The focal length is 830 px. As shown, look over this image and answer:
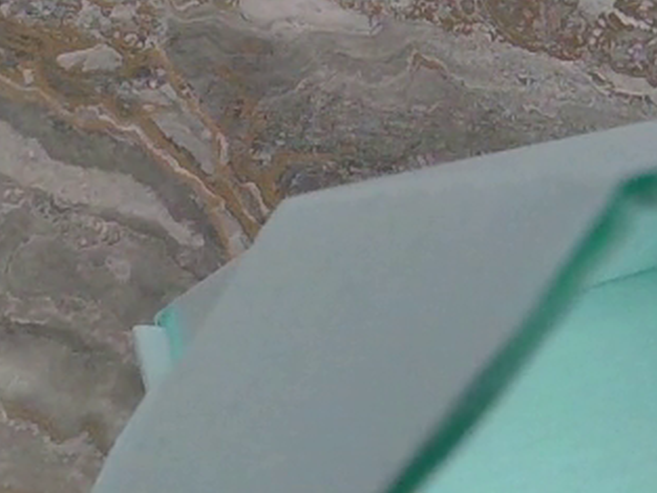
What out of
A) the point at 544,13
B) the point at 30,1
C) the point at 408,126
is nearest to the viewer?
the point at 30,1

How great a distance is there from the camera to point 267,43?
0.752 feet

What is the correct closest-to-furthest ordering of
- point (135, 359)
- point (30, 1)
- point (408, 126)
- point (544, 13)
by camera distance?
point (135, 359), point (30, 1), point (408, 126), point (544, 13)

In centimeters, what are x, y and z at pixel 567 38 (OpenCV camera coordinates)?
(7.5, -6.6, 26.3)

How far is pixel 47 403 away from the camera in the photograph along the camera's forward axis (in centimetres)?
18.1

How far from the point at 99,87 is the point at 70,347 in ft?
0.226

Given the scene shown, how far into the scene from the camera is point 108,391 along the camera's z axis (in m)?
0.186

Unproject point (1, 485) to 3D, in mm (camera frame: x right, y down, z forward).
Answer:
(-70, 51, 173)

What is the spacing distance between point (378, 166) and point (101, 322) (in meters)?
0.085

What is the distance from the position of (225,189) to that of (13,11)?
0.074 m

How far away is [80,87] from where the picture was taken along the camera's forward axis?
0.683ft

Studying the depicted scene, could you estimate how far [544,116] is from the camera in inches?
9.85

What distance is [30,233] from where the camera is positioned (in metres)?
0.192

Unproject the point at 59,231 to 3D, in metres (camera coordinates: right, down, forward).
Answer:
(-0.065, -0.004, 0.194)

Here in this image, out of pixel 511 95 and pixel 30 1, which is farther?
pixel 511 95

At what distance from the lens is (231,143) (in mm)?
216

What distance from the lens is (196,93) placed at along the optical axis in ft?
0.713

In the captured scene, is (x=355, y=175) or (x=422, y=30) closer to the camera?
(x=355, y=175)

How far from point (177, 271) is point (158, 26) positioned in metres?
0.070

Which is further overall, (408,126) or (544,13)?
(544,13)

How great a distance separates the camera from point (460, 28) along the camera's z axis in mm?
252

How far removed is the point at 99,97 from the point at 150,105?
13mm

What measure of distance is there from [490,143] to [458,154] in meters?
0.011
